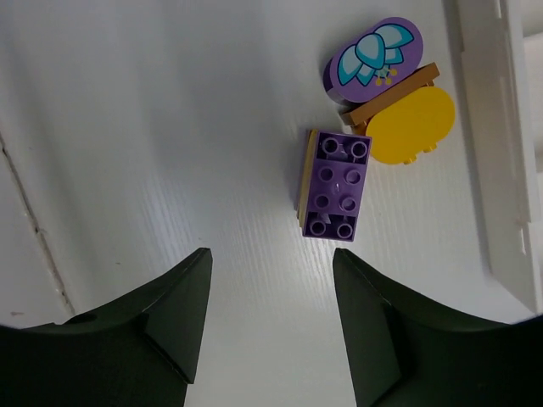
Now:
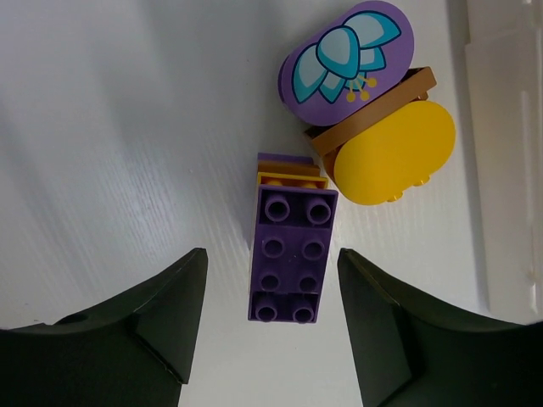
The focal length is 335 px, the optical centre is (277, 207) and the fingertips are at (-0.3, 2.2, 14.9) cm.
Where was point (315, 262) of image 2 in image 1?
[355, 187]
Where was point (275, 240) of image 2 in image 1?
[328, 169]
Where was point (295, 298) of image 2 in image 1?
[339, 218]
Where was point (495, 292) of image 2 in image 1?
[493, 248]
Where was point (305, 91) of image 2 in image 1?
[347, 77]
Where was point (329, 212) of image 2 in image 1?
[366, 149]
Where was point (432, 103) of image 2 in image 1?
[437, 88]
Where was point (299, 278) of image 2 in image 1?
[342, 201]
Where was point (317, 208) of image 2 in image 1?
[358, 145]
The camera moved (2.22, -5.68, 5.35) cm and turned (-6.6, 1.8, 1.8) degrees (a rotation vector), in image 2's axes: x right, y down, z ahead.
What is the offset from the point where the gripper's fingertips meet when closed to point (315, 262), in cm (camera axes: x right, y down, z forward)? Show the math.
Match in image 1: (355, 187)
Lens distortion: small
With the camera's turn undone = (355, 187) rotated by (6.6, -1.8, -1.8) degrees = (344, 146)
Parallax in y = 146 − 262 = -116 px
Pixels from centre = 146 − 207 = -61 px
Depth = (focal length × move down − pixels from centre × move ahead) ÷ parallax = (335 × (-5.68) − (-61) × 5.35) ÷ (-116) = (-1902.8 − (-326.35)) ÷ (-116) = -1576.45 ÷ (-116) = 13.6 cm
Right of the camera = (x − centre x) × depth ÷ focal length = (315 − 277) × 13.6 ÷ 335 = 1.5 cm
Down from the camera = (y − centre y) × depth ÷ focal length = (262 − 207) × 13.6 ÷ 335 = 2.2 cm
From the fingertips = (right, down, depth) − fingertips = (1.5, 2.2, 13.6) − (-0.3, 2.2, 14.9) = (1.8, 0.0, -1.3) cm
Would closing now pinch that exact spot? maybe
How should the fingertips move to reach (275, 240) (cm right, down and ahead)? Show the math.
Match in image 1: (328, 169)
Lens distortion: small
With the camera's turn undone = (328, 169) rotated by (6.6, -1.8, -1.8) degrees = (316, 128)
Parallax in y = 128 − 240 = -112 px
Pixels from centre = 128 − 207 = -79 px
Depth = (focal length × move down − pixels from centre × move ahead) ÷ parallax = (335 × (-5.68) − (-79) × 5.35) ÷ (-112) = (-1902.8 − (-422.65)) ÷ (-112) = -1480.15 ÷ (-112) = 13.2 cm
Right of the camera = (x − centre x) × depth ÷ focal length = (275 − 277) × 13.2 ÷ 335 = -0.1 cm
Down from the camera = (y − centre y) × depth ÷ focal length = (240 − 207) × 13.2 ÷ 335 = 1.3 cm
From the fingertips = (right, down, depth) − fingertips = (-0.1, 1.3, 13.2) − (-0.3, 2.2, 14.9) = (0.2, -0.9, -1.7) cm
Would closing now pinch that exact spot? no
